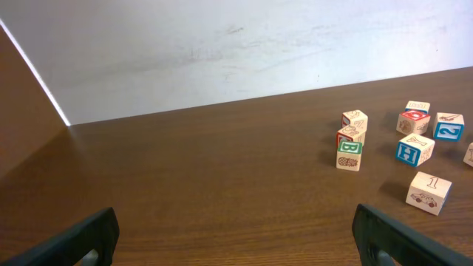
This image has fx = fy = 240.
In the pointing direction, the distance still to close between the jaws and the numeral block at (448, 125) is two hundred fifty millimetres.
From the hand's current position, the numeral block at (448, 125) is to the right.
